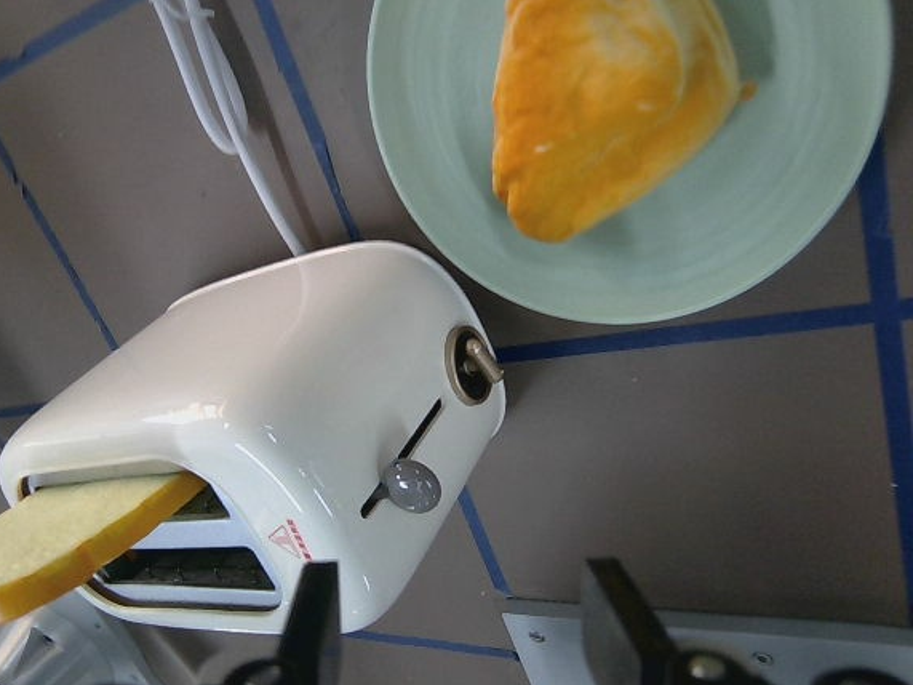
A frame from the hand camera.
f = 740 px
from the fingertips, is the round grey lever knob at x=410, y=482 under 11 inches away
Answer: yes
